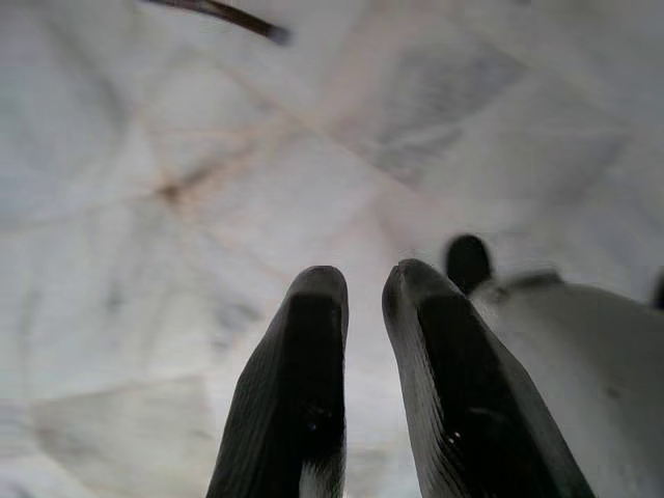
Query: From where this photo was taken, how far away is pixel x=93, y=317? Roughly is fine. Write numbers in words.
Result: seventy-nine centimetres
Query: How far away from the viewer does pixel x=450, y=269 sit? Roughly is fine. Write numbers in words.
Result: sixty-four centimetres
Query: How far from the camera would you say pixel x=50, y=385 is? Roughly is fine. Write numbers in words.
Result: eighty-two centimetres
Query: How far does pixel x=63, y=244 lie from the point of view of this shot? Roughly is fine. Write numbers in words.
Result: eighty centimetres
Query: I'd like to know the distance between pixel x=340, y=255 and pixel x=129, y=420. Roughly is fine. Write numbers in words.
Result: fifty-two centimetres
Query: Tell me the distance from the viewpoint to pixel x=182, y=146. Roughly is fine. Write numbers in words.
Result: seventy-five centimetres
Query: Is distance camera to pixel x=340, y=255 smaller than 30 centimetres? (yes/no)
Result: no
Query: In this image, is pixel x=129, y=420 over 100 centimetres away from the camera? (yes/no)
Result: no
